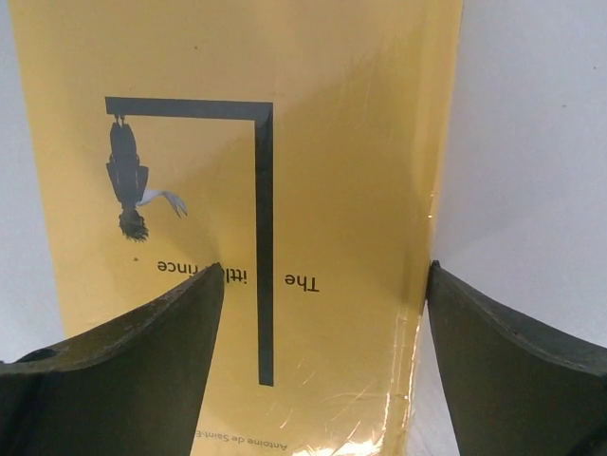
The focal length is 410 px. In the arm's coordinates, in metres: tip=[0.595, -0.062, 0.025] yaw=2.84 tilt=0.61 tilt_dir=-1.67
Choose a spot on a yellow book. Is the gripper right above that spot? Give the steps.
Yellow book: at (240, 119)
Going straight down, the gripper lands at: (324, 274)
Offset right in the picture ≈ -0.029 m
Offset up in the picture ≈ 0.055 m
Picture right, in the arm's axes = (cos(yaw), sin(yaw)) = (cos(2.84), sin(2.84)) = (-0.955, 0.297)
Picture up, in the arm's axes = (-sin(yaw), cos(yaw)) = (-0.297, -0.955)
Move = offset right × picture right + offset up × picture up = -0.029 × (-0.955, 0.297) + 0.055 × (-0.297, -0.955) = (0.011, -0.061) m
New position = tip + move = (0.595, -0.062) + (0.011, -0.061) = (0.606, -0.123) m
Length of the move = √(0.011² + (-0.061)²) = 0.062 m
Lined up (within 0.02 m)? 0.062 ≥ 0.02, so no
